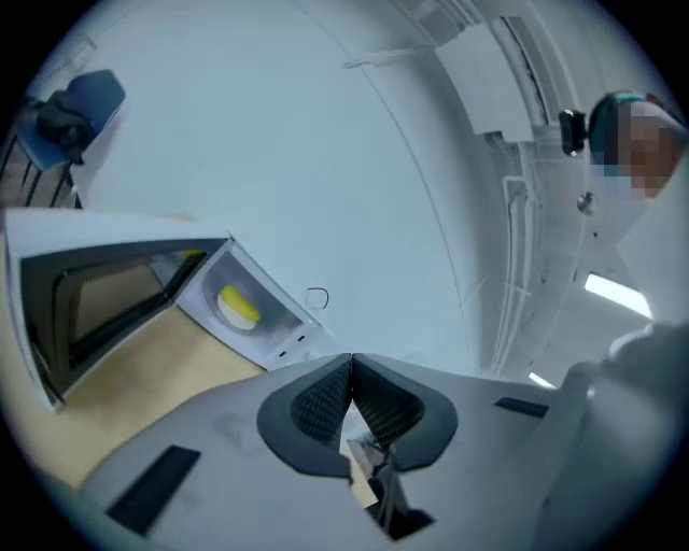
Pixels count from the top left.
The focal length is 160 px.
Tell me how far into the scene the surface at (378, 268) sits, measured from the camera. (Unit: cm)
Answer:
about 110.3 cm
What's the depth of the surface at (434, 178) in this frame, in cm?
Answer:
about 106.8 cm
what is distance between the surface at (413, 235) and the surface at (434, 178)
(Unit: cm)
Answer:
about 49.7 cm
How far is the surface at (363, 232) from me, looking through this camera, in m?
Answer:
about 0.982 m
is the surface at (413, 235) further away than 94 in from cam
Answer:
no
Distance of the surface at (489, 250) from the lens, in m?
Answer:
about 1.742 m
